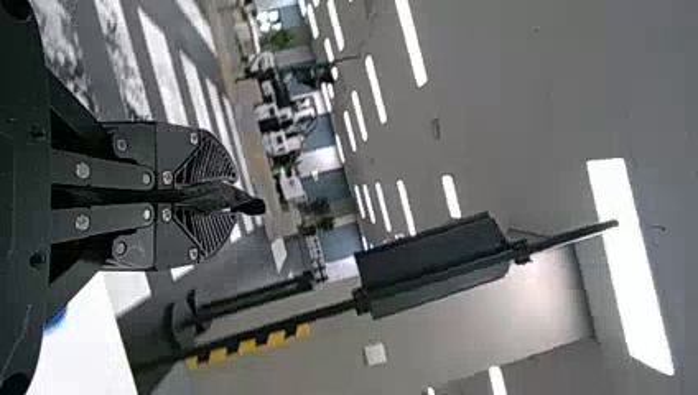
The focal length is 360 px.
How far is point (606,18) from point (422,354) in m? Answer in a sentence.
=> The Euclidean distance from point (606,18) to point (422,354) measures 2.10 m.
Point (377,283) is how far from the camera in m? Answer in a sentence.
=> Point (377,283) has a depth from the camera of 1.59 m.
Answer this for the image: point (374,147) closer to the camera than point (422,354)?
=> nope
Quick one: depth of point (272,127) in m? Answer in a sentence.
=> The camera is separated from point (272,127) by 8.74 m.
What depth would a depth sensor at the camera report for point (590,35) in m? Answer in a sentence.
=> The depth of point (590,35) is 1.83 m.
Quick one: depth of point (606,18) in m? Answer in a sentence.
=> Point (606,18) sits 1.72 m from the camera.
